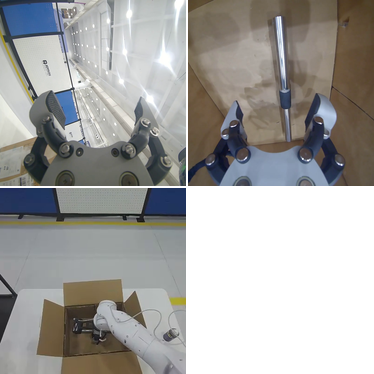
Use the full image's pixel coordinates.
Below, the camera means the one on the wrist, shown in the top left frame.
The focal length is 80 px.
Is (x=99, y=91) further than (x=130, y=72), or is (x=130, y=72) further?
(x=99, y=91)

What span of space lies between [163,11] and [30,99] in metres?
4.998

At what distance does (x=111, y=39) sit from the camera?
493.4 centimetres

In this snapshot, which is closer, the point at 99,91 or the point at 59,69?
the point at 59,69

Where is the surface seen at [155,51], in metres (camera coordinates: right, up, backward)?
(2.562, 1.684, -3.218)

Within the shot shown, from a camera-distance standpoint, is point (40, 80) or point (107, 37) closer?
point (40, 80)

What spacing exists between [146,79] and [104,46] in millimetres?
3545

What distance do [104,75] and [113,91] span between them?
1.512 meters

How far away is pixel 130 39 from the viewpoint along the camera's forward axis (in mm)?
3962

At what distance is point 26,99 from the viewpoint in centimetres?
203.9

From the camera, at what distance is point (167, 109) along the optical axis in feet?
11.774

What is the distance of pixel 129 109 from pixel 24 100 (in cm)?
510.7

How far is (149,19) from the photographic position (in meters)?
2.947

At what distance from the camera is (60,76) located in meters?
2.295

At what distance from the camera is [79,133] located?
3.734 metres

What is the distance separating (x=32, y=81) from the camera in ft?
6.912

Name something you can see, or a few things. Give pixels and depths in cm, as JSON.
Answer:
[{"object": "labelled carton", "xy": [17, 158], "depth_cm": 29.1}]

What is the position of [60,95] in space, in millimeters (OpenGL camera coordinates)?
(-983, -66, -2576)
